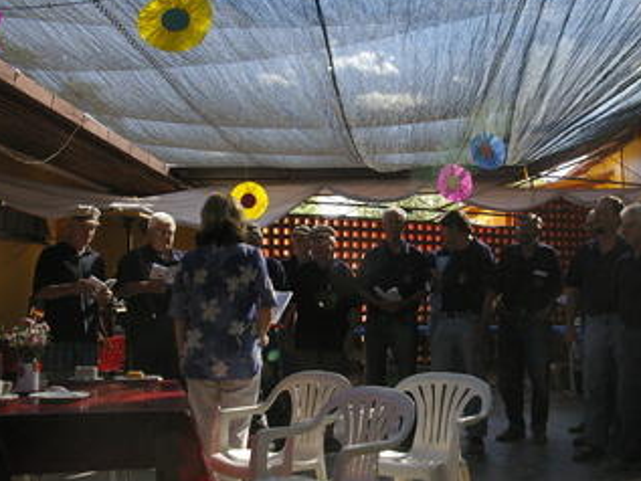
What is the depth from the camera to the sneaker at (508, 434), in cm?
600.7
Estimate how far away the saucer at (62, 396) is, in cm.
246.8
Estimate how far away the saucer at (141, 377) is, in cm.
287.0
